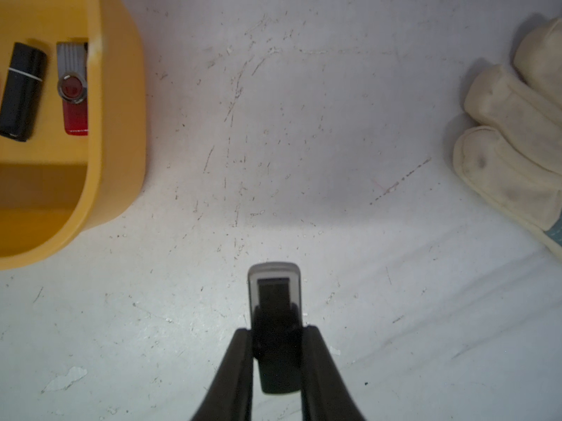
**For the point at (450,160) and the black-and-white drive at pixel (274,285), which is farther from the camera?**
the point at (450,160)

**How far away from the viewer does the point at (1,332) sit, in centimeters?**
17.2 cm

**The point at (319,58): more than 24 cm from the lens or not?**
no

**what's the real distance the point at (181,351) to the black-and-white drive at pixel (274,285)
[centimeters]**
15.0 cm

**Measure how far the point at (319,58) and the point at (1,332) are from each other. [centimeters]**
30.0 cm

**Guess how far the point at (549,236) is from the lens. [centimeters]**
17.6 cm

**Camera-to-point at (181,351) range, in centimeters?**
18.0 cm

